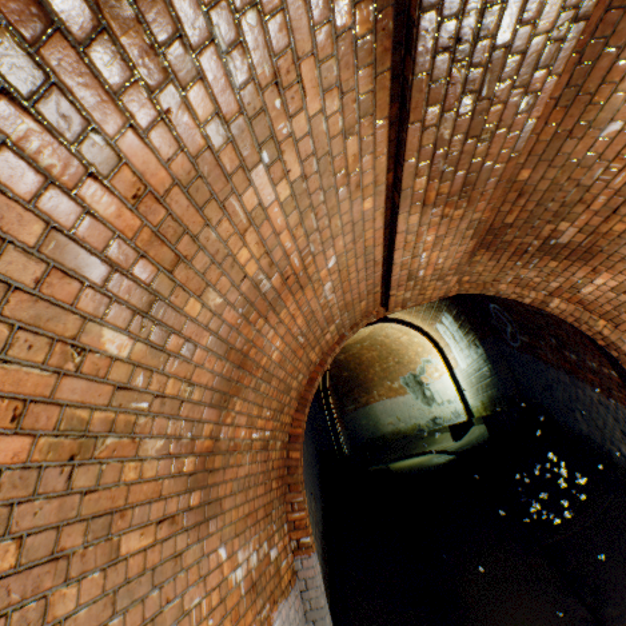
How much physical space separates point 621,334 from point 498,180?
3184mm

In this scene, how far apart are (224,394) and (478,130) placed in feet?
7.21

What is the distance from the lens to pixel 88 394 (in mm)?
1480

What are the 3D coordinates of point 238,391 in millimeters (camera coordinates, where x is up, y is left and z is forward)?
(-540, 531, 3035)

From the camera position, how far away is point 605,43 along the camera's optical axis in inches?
82.3

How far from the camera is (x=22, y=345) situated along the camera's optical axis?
3.79 ft

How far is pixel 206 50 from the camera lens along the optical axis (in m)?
1.25

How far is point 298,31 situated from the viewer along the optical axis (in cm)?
145

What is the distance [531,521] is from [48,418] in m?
7.84

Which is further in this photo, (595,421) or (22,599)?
(595,421)

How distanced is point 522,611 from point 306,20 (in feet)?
23.6

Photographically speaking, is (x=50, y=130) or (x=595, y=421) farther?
(x=595, y=421)

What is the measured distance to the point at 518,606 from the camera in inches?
239

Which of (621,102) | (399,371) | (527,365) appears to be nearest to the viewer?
(621,102)

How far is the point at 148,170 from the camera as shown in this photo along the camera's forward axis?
1.34 metres

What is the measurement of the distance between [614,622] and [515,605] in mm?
1098

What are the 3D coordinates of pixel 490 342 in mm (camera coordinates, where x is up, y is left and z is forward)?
(-627, -4046, 10063)

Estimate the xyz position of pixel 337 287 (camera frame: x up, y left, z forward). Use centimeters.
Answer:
(25, -21, 391)

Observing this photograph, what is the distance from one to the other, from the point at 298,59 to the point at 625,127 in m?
2.27

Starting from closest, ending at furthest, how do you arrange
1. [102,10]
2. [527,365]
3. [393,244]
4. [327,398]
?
[102,10]
[393,244]
[527,365]
[327,398]

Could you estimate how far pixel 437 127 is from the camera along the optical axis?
223 cm

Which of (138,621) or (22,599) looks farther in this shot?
(138,621)

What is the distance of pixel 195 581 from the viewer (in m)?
2.43
